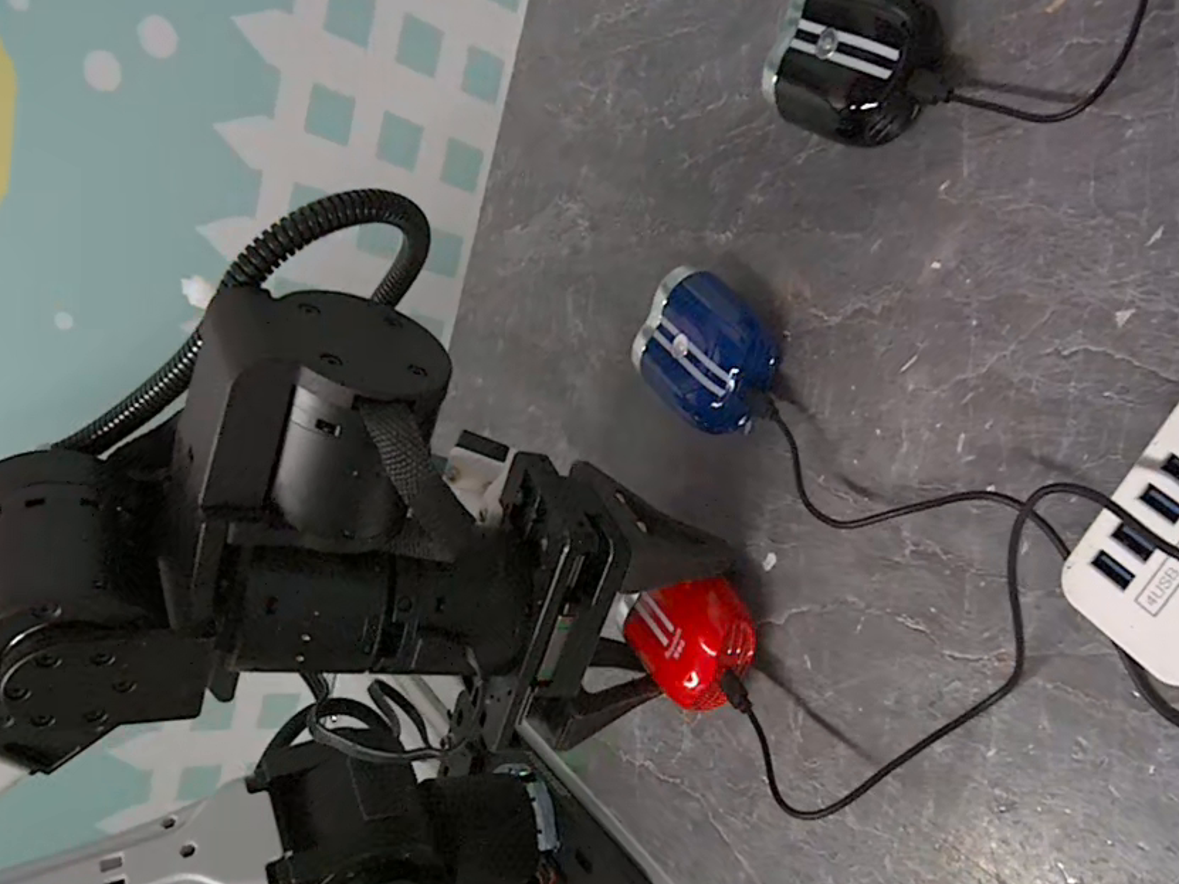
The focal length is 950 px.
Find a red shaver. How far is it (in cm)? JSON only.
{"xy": [694, 643], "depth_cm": 41.4}
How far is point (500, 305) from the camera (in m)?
0.624
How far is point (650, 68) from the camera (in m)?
0.516
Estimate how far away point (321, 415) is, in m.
0.277
